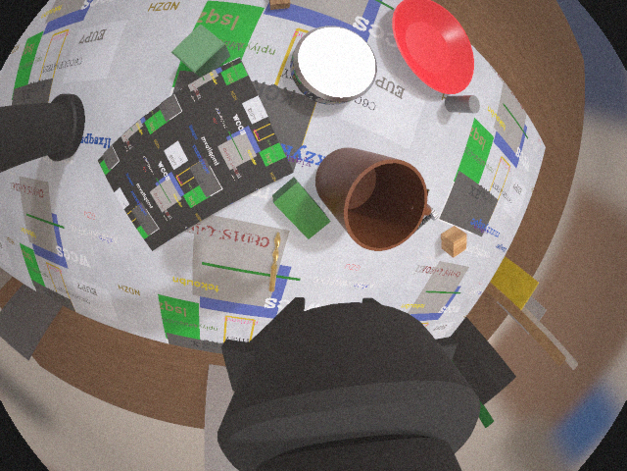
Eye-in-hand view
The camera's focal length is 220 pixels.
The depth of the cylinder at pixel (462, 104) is 198 mm.
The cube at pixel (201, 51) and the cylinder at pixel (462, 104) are 296 mm apart.
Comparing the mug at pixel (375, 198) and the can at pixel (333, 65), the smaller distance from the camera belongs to the can.
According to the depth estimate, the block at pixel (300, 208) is 227 mm from the camera.
